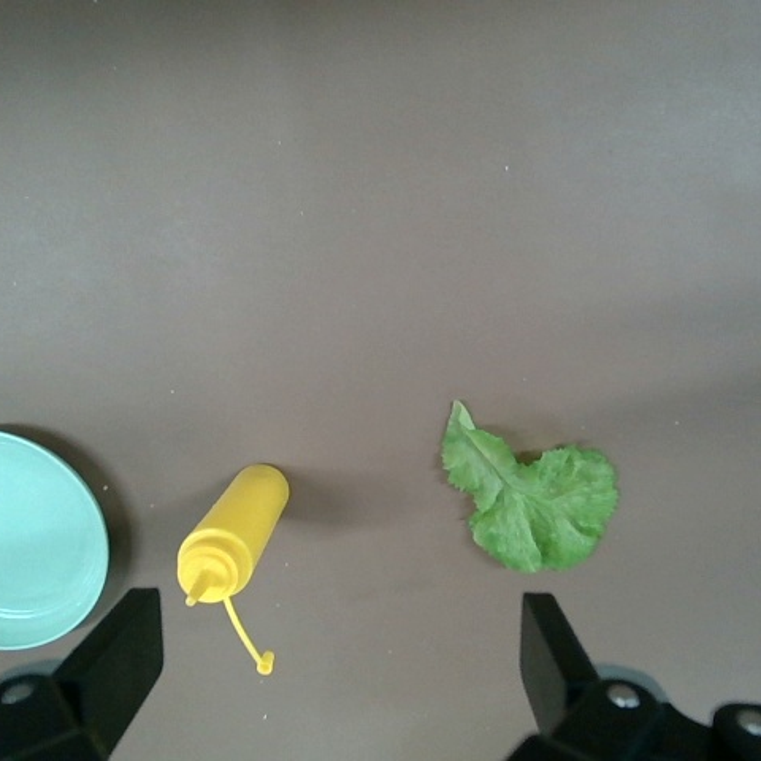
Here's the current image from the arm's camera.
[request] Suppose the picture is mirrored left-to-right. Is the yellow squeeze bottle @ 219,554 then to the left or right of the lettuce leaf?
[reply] Right.
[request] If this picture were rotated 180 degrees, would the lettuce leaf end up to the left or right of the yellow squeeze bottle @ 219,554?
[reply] Left.
